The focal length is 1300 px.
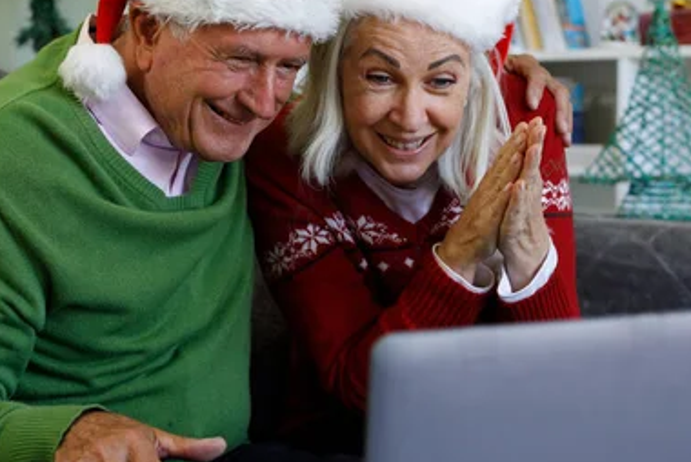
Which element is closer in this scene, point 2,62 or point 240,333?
point 240,333

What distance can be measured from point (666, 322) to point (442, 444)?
0.48ft

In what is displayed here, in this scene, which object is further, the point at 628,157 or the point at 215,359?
the point at 628,157

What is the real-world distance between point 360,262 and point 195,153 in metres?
0.28

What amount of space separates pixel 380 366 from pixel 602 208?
317cm

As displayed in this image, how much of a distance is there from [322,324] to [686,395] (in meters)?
0.80

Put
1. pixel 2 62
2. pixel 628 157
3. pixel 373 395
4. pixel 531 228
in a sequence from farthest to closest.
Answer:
pixel 2 62 → pixel 628 157 → pixel 531 228 → pixel 373 395

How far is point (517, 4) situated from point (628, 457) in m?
0.97

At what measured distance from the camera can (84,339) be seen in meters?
1.30

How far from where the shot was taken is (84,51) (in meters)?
1.31

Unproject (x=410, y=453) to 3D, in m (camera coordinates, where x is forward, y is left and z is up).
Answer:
(0.69, -0.03, -0.12)

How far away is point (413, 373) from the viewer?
680 millimetres

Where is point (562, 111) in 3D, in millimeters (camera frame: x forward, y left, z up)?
(1701, -286, 157)

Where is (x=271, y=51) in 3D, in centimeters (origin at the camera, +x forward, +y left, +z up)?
(133, 8, 18)

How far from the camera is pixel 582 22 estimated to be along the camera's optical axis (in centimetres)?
364

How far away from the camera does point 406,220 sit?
161 cm

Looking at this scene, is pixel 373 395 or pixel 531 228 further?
pixel 531 228

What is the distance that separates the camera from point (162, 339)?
1.36 metres

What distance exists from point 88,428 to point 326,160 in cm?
56

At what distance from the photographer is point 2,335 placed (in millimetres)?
1188

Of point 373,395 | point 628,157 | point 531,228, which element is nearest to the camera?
point 373,395

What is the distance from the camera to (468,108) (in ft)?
5.21

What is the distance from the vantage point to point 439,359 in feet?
2.25
